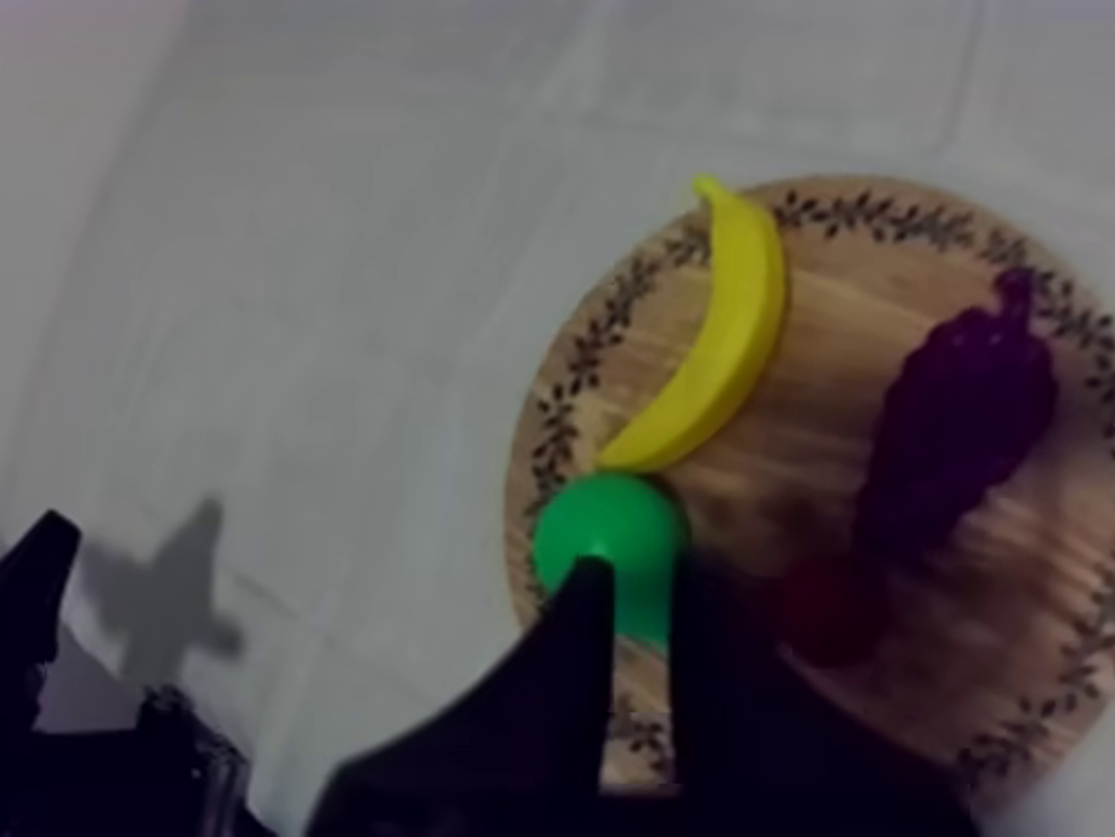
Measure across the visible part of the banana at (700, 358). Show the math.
Actual size: about 12.6 cm
Opposite edges: (663, 465), (755, 203)
Size in the image = sqrt((755 - 663)^2 + (465 - 203)^2) = 278 px
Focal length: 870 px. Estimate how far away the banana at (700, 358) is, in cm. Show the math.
Distance = focal length * actual size / size in the image = 870 * 12.6 / 278 = 39.4 cm
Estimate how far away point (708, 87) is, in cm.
44.2
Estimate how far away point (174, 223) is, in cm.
58.8
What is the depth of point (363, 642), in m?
0.452
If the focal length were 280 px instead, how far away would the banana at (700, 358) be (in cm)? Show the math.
Distance = focal length * actual size / size in the image = 280 * 12.6 / 278 = 12.7 cm
